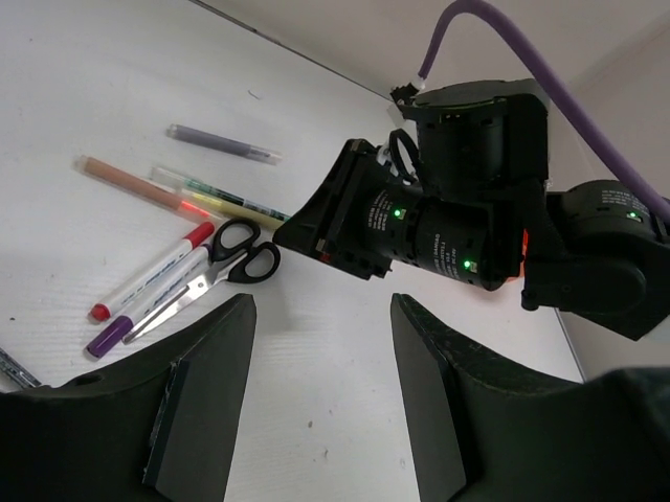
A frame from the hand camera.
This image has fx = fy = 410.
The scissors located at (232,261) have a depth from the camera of 37 cm.
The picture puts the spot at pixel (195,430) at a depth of 9 cm.
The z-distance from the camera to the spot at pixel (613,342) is 73 cm.
